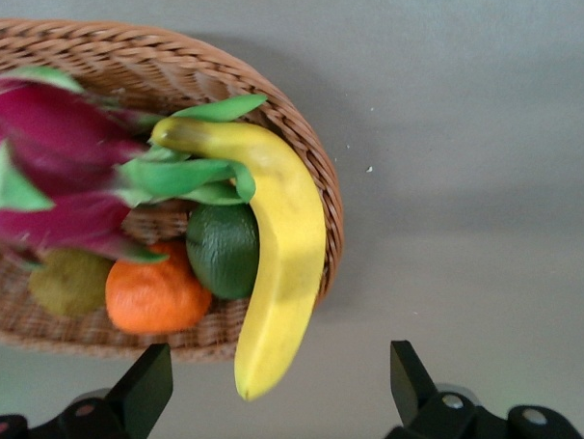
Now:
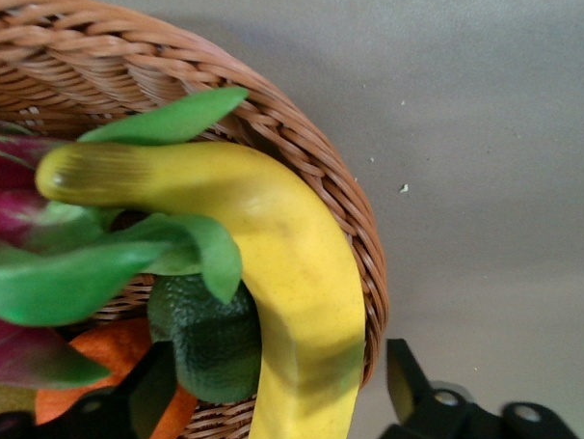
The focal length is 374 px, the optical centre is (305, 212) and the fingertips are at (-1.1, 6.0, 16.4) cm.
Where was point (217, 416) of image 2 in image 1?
[221, 318]
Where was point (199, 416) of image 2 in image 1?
[210, 316]
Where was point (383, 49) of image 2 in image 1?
[360, 71]
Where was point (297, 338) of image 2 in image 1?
[282, 245]
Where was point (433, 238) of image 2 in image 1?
[387, 208]
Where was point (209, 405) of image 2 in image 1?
[218, 307]
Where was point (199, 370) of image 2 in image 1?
[217, 270]
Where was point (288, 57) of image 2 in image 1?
[296, 70]
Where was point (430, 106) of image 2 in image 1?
[391, 113]
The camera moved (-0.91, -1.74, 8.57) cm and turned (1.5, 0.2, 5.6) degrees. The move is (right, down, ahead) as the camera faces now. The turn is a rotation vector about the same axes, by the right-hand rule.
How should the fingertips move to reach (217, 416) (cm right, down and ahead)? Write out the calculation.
Match in image 1: (221, 318)
Lens distortion: small
With the camera's turn undone = (221, 318) rotated by (-1.5, -0.2, -5.6) degrees = (230, 337)
Shift in y = 337 − 416 = -79 px
Pixels from centre = 337 − 212 = 125 px
Depth = (focal length × move down − pixels from centre × move ahead) ÷ shift = (374 × (-1.74) − 125 × 8.57) ÷ (-79) = (-650.76 − 1071.25) ÷ (-79) = -1722.01 ÷ (-79) = 21.8 cm
Right of the camera = (x − centre x) × depth ÷ focal length = (217 − 305) × 21.8 ÷ 374 = -5.1 cm
Down from the camera = (y − centre y) × depth ÷ focal length = (416 − 212) × 21.8 ÷ 374 = 11.9 cm
From the fingertips = (right, down, depth) − fingertips = (-5.1, 11.9, 21.8) − (-1.1, 6.0, 16.4) = (-4.0, 5.9, 5.4) cm
Between the fingers? no
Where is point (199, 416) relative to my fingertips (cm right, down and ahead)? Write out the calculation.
Match in image 1: (210, 316)
Lens distortion: small
With the camera's turn undone = (210, 316) rotated by (-1.5, -0.2, -5.6) degrees = (219, 336)
Shift in y = 336 − 416 = -80 px
Pixels from centre = 336 − 212 = 124 px
Depth = (focal length × move down − pixels from centre × move ahead) ÷ shift = (374 × (-1.74) − 124 × 8.57) ÷ (-80) = (-650.76 − 1062.68) ÷ (-80) = -1713.44 ÷ (-80) = 21.4 cm
Right of the camera = (x − centre x) × depth ÷ focal length = (199 − 305) × 21.4 ÷ 374 = -6.1 cm
Down from the camera = (y − centre y) × depth ÷ focal length = (416 − 212) × 21.4 ÷ 374 = 11.7 cm
From the fingertips = (right, down, depth) − fingertips = (-6.1, 11.7, 21.4) − (-1.1, 6.0, 16.4) = (-5.0, 5.7, 5.0) cm
Between the fingers? no
